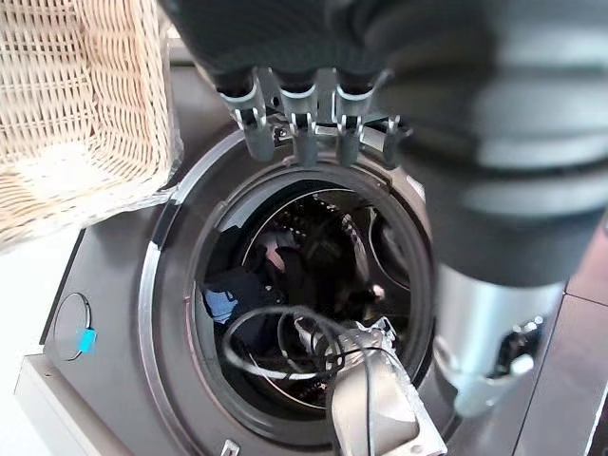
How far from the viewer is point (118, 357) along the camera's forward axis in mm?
446

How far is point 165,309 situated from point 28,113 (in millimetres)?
279

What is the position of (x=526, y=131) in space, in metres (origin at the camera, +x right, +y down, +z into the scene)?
(0.037, -0.019, 0.051)

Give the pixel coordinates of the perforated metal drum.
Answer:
[323,205]

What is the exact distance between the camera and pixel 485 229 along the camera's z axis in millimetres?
65

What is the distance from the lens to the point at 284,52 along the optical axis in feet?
0.232

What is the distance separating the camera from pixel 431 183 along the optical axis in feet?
0.224

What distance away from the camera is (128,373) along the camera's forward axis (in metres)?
0.436

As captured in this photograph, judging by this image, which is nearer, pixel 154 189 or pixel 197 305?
pixel 154 189

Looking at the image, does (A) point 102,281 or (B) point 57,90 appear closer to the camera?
(B) point 57,90

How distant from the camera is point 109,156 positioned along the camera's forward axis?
33.3 cm

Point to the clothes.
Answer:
[249, 290]

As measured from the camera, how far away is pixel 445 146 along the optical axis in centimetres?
6.0

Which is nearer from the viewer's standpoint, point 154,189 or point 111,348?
point 154,189

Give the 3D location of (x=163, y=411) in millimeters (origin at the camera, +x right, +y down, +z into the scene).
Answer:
(-204, 232, 414)

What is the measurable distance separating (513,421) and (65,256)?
0.706 m

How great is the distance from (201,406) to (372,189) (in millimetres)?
372

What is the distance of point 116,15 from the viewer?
26.9cm

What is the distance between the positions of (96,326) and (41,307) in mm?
148
